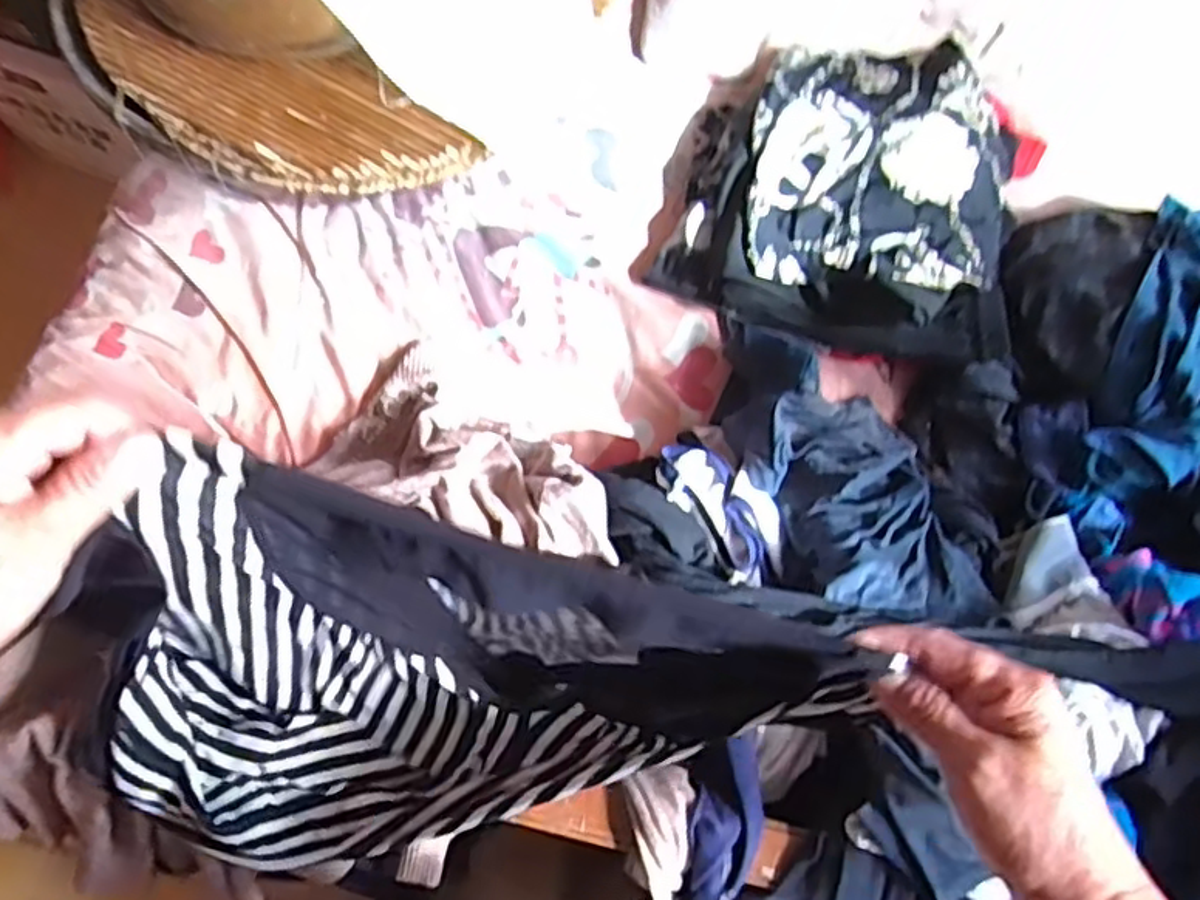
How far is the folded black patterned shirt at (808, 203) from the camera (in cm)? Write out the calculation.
Opposite edges: (647, 274), (997, 272)
True span ≈ 35.1 cm
Span in pixels = √((997 − 647)² + (274 − 272)²) = 350 px
Focal length ≈ 870 px
Distance from the camera = focal length × true span ÷ span in pixels = 870 × 35.1 ÷ 350 = 87.2 cm
